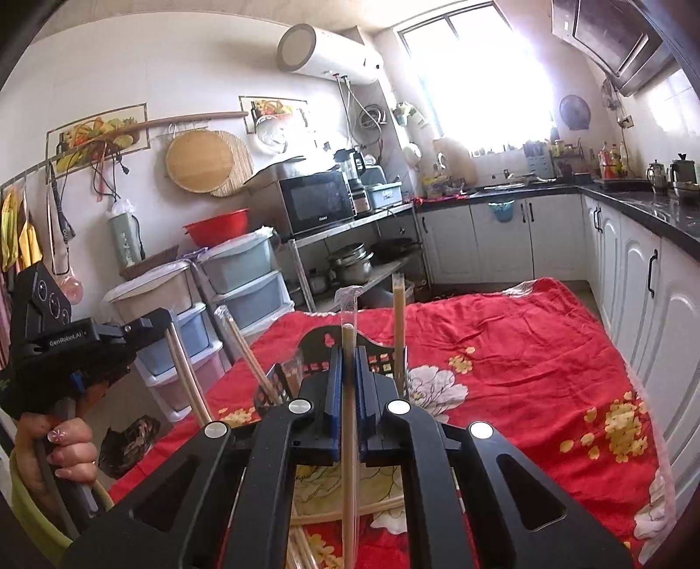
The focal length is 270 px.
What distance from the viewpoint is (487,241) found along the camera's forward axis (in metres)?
1.66

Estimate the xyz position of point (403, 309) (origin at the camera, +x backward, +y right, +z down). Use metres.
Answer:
(-0.275, 0.058, 0.022)

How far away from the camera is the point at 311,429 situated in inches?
2.84

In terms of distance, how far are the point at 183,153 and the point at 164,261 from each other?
2.007ft

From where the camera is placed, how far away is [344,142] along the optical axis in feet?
6.24

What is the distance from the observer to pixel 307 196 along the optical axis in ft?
3.83

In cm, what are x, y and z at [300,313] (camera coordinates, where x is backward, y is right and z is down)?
(-79.0, -13.9, 7.5)

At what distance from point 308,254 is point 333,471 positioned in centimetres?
146.8

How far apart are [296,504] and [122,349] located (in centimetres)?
24.3

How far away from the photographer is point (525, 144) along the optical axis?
62.53 inches

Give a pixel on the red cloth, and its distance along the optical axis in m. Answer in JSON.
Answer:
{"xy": [525, 372], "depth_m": 0.311}

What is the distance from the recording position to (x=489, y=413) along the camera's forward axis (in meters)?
0.28

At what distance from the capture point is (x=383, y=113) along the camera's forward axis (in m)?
1.93

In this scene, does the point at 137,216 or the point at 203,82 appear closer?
the point at 137,216

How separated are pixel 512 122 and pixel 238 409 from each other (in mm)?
2565

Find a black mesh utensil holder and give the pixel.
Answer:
[322, 344]

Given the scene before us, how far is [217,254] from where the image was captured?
2.853ft

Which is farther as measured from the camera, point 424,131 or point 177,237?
point 424,131

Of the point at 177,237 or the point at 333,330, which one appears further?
the point at 177,237

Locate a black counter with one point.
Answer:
[654, 211]
